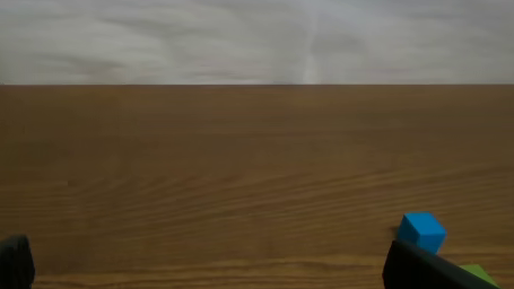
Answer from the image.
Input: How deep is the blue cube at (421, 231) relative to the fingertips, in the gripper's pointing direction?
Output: Roughly 18.7 cm.
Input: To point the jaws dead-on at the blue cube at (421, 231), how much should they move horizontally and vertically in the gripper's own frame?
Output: It's 18.1 cm right and 15.3 cm down in the gripper's frame.
